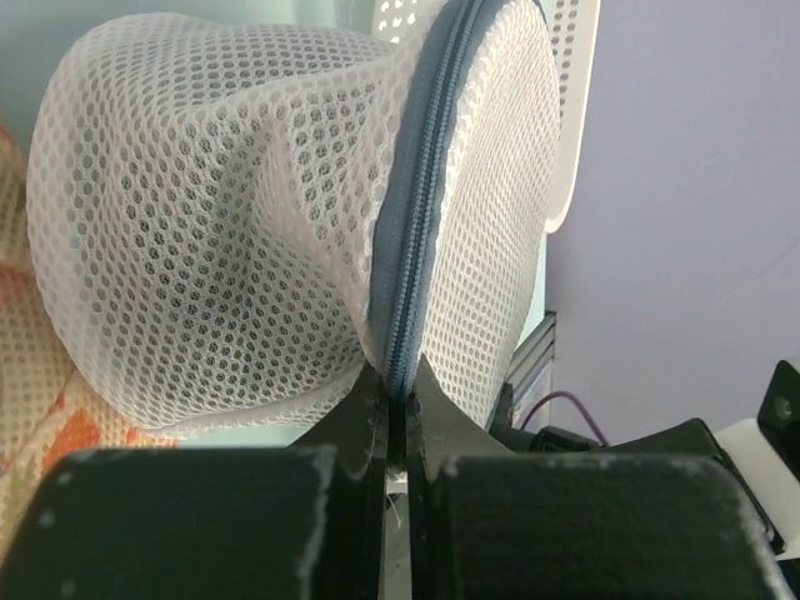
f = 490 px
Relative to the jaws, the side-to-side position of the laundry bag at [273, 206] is 29 millimetres left.
